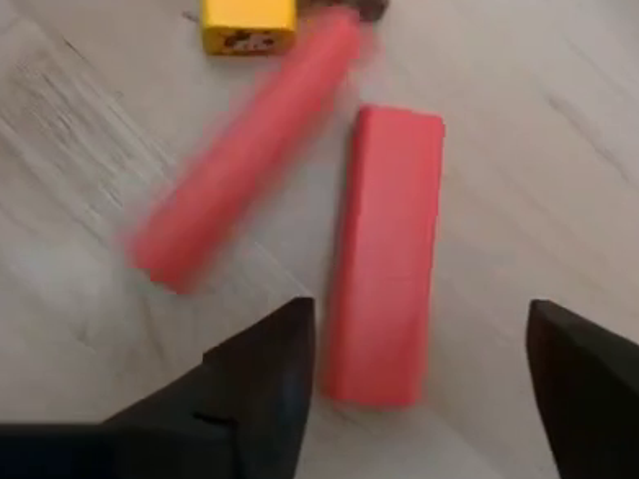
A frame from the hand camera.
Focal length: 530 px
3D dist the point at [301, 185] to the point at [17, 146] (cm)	7.2
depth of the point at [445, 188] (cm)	15.2
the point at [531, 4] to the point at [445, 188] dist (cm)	7.0
